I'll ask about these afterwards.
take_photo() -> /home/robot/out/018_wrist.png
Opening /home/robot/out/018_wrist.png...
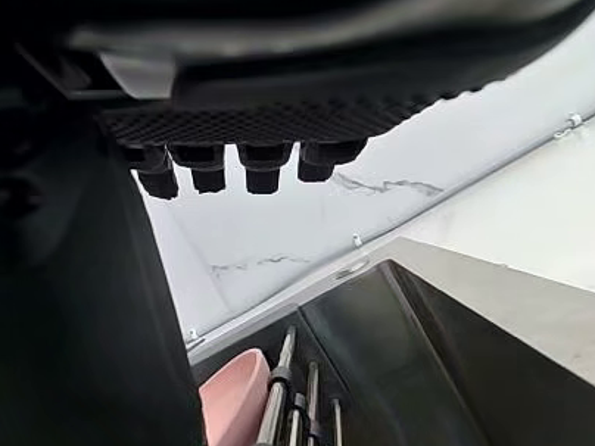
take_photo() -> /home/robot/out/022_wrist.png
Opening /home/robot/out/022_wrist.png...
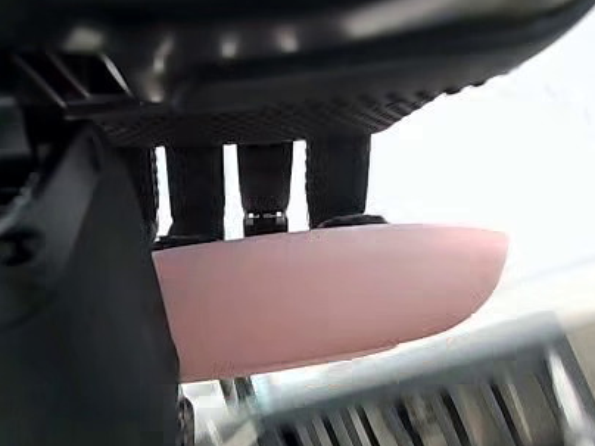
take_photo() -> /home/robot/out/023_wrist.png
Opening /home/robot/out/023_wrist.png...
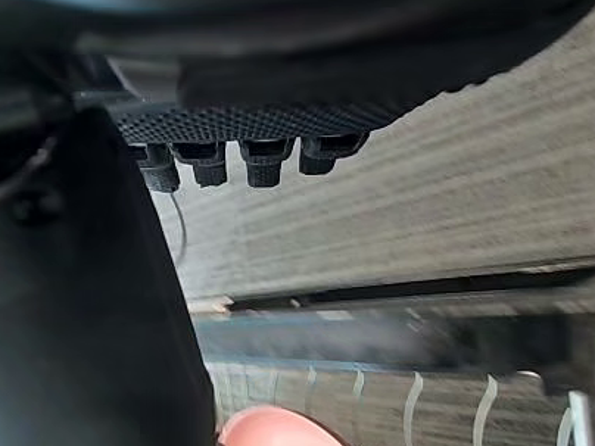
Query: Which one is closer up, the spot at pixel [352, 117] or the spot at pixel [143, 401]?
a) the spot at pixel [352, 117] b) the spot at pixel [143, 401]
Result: b) the spot at pixel [143, 401]
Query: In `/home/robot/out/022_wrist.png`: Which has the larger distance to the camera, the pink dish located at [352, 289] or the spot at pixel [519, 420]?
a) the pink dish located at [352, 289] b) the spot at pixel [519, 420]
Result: b) the spot at pixel [519, 420]
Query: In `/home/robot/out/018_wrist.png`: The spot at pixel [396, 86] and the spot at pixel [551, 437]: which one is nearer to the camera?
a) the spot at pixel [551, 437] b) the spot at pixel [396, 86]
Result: b) the spot at pixel [396, 86]
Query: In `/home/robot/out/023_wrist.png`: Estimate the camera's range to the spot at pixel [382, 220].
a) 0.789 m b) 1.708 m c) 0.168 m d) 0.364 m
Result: a) 0.789 m
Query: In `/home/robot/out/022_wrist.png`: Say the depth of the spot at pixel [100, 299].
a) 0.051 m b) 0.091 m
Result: a) 0.051 m
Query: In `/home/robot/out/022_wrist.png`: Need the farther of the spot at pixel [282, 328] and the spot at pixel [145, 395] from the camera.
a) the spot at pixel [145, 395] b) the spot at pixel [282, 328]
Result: b) the spot at pixel [282, 328]
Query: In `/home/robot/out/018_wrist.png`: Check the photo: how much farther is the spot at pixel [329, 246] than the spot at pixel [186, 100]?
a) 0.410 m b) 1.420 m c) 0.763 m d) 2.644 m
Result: a) 0.410 m
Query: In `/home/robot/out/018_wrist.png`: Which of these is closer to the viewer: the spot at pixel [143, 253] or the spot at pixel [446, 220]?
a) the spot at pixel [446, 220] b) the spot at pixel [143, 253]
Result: b) the spot at pixel [143, 253]
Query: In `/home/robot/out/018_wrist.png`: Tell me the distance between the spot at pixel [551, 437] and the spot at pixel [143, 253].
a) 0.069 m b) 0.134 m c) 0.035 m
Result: b) 0.134 m
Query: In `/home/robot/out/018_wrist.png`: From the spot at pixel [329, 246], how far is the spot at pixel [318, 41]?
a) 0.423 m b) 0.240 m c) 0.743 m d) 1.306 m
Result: a) 0.423 m
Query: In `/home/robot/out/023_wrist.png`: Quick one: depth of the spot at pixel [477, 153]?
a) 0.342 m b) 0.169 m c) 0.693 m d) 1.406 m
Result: c) 0.693 m
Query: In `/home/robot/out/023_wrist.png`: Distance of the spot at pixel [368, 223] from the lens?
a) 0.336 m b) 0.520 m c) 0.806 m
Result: c) 0.806 m
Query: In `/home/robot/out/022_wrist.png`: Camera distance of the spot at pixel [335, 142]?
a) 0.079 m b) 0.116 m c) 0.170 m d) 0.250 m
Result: b) 0.116 m
